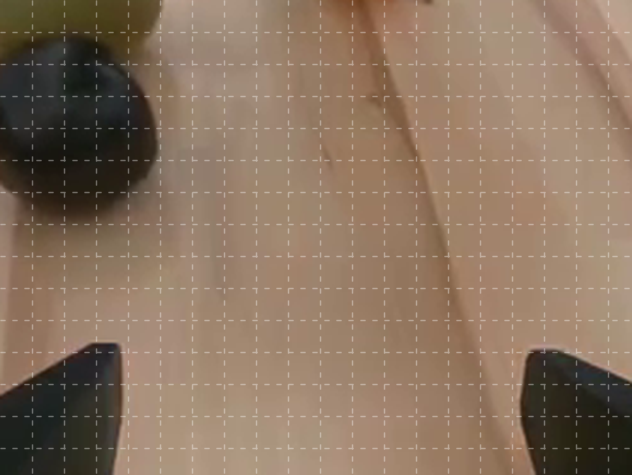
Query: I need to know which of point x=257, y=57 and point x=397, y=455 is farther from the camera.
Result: Point x=257, y=57
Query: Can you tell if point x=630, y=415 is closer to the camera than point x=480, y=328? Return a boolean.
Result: True
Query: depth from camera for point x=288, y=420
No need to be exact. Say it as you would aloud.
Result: Twenty-three centimetres
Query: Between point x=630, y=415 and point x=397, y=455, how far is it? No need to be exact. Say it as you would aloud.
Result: Fourteen centimetres
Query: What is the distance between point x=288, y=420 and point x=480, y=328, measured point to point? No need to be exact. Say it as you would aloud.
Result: Six centimetres
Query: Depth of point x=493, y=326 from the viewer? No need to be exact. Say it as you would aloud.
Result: Twenty-five centimetres
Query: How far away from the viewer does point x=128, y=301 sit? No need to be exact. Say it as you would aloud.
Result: Twenty-five centimetres
